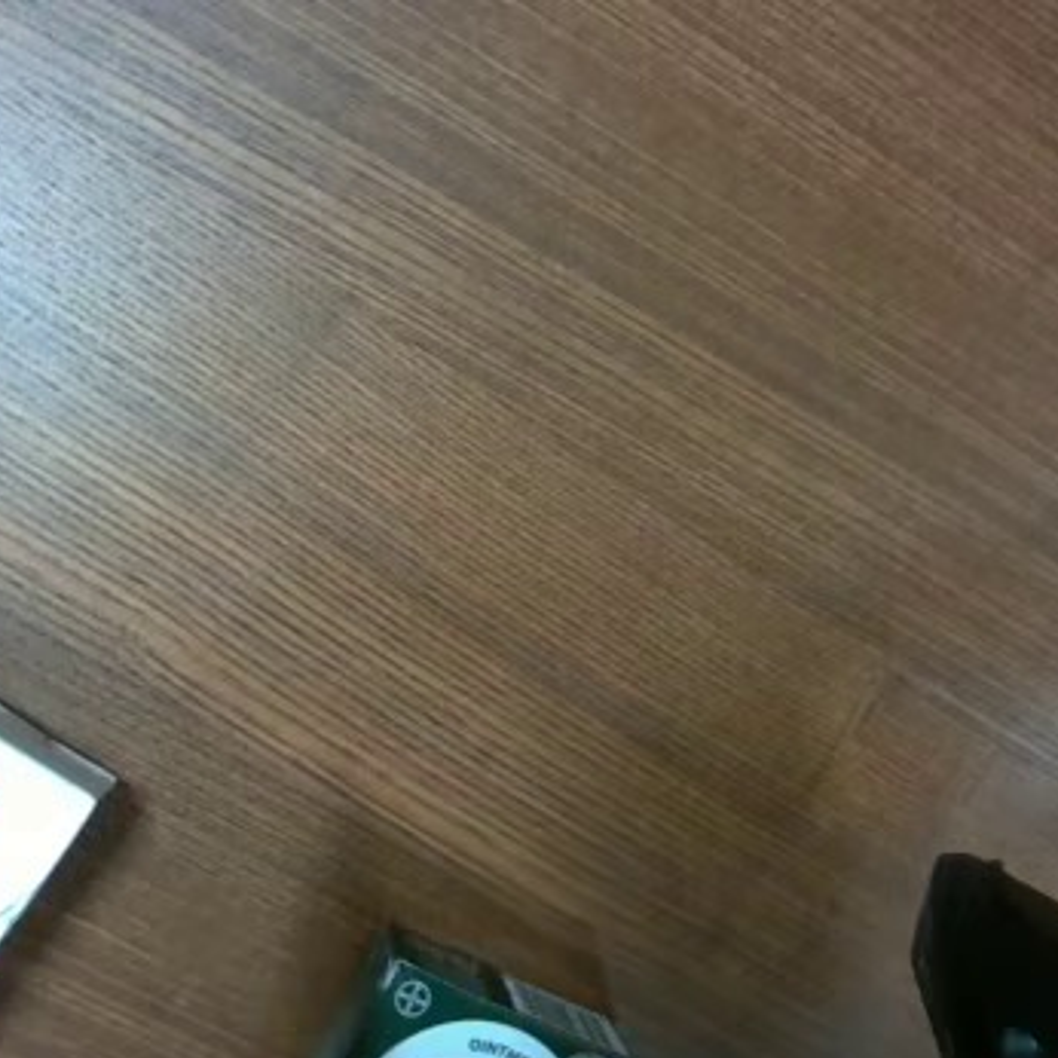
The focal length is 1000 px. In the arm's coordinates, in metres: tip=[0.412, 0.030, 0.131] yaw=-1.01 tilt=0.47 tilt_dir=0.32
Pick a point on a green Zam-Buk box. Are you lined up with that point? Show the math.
Green Zam-Buk box: at (454, 1035)
Where the gripper would land: (368, 696)
Gap right in the image: about 0.018 m
Gap up in the image: about -0.069 m
Image right, in the arm's axes = (cos(yaw), sin(yaw)) = (cos(-1.01), sin(-1.01)) = (0.532, -0.847)
Image up, in the arm's axes = (-sin(yaw), cos(yaw)) = (0.847, 0.532)
Move = gap right * image right + gap up * image up = 0.018 * (0.532, -0.847) + (-0.069) * (0.847, 0.532) = (-0.049, -0.052) m
New position = tip + move = (0.412, 0.030) + (-0.049, -0.052) = (0.363, -0.022) m
Length of the move = sqrt((-0.049)^2 + (-0.052)^2) = 0.071 m
Lined up (within 0.02 m)? 0.071 >= 0.02, so no
